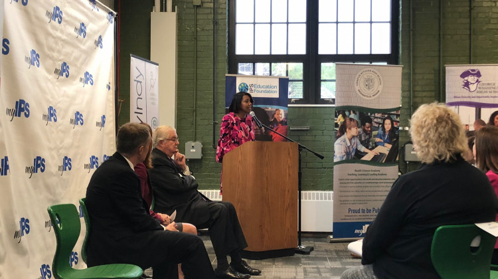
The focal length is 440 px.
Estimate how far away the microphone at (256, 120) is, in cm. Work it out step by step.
Edges: (250, 111), (262, 127)
True size across the view ≈ 19.1 cm
Apparent size = √((262 - 250)² + (127 - 111)²) = 20 px
Depth = focal length × true size / apparent size = 440 × 19.1 / 20 = 420.2 cm
